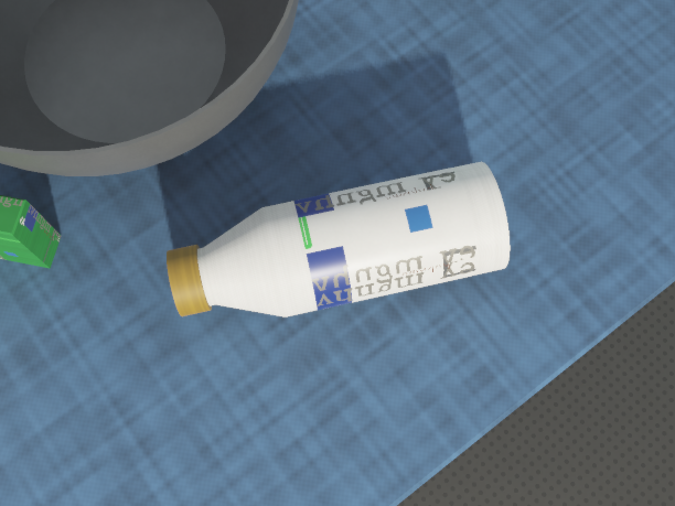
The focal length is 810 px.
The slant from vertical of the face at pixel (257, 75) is 5°.
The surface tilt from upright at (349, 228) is 88°.
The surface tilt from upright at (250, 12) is 43°.
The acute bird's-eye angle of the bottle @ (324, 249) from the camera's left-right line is 13°.
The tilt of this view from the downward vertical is 19°.
